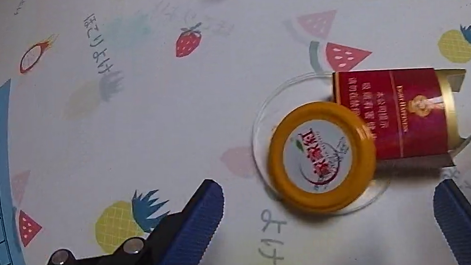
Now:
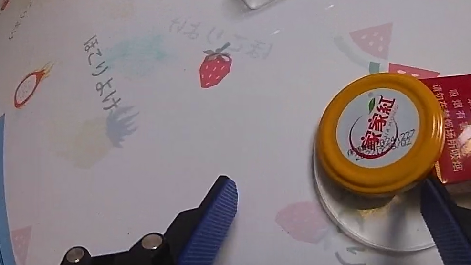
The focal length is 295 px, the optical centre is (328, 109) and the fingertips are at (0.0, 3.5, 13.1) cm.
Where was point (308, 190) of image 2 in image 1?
[248, 139]
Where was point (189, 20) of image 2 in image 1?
[170, 3]
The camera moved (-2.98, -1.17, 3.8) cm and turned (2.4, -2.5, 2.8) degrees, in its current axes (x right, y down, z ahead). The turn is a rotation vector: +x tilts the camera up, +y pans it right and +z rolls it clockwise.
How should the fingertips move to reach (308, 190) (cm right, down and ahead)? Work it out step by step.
Match in image 1: (248, 139)
Lens distortion: small
Without the rotation = (248, 139) rotated by (-2.4, 2.5, -2.8) degrees = (263, 155)
Shift in x = 263 - 308 = -45 px
Pixels from centre = 263 - 328 = -65 px
Depth = (focal length * move right - pixels from centre * move ahead) / shift = (295 * (-2.98) - (-65) * 3.8) / (-45) = (-879.1 - (-247)) / (-45) = -632.1 / (-45) = 14.0 cm
Right of the camera = (x - centre x) * depth / focal length = (308 - 328) * 14.0 / 295 = -0.9 cm
Down from the camera = (y - centre y) * depth / focal length = (190 - 109) * 14.0 / 295 = 3.8 cm
Offset = (right, down, depth) - fingertips = (-0.9, 3.8, 14.0) - (0.0, 3.5, 13.1) = (-0.9, 0.3, 0.9) cm
Between the fingers? maybe
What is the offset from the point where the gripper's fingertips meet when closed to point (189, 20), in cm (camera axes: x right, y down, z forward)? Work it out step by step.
Match in image 1: (170, 3)
Lens distortion: too large to triangulate
Depth by eye ≈ 17.9 cm
Right of the camera ≈ -9.5 cm
Down from the camera ≈ -6.1 cm
Offset = (right, down, depth) - fingertips = (-9.5, -6.1, 17.9) - (0.0, 3.5, 13.1) = (-9.5, -9.6, 4.8) cm
Between the fingers? no
